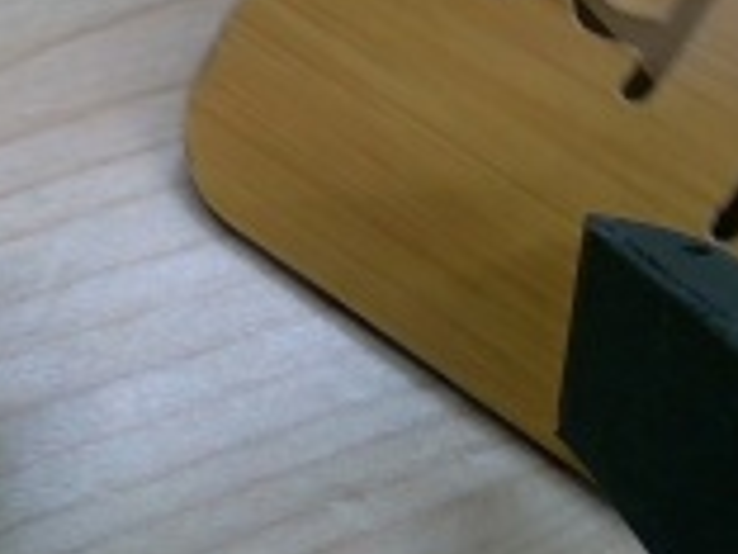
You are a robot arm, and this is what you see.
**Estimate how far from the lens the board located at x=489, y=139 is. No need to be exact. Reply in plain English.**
Seen from the camera, the board located at x=489, y=139 lies at a depth of 12 cm.

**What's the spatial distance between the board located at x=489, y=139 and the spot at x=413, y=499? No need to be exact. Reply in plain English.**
distance from the board located at x=489, y=139 to the spot at x=413, y=499 is roughly 4 cm

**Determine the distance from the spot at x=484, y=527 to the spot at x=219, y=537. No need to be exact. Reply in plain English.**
The distance of the spot at x=484, y=527 from the spot at x=219, y=537 is about 3 cm.

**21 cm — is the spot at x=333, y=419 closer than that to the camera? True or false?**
true

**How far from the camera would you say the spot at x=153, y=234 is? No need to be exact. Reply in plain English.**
The photo places the spot at x=153, y=234 at a depth of 12 cm.

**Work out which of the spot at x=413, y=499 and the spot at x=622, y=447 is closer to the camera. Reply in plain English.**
Comparing how far the spot at x=413, y=499 and the spot at x=622, y=447 are from the camera, the nearer is the spot at x=622, y=447.

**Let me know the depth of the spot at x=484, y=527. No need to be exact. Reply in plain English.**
In camera coordinates, the spot at x=484, y=527 has a depth of 11 cm.

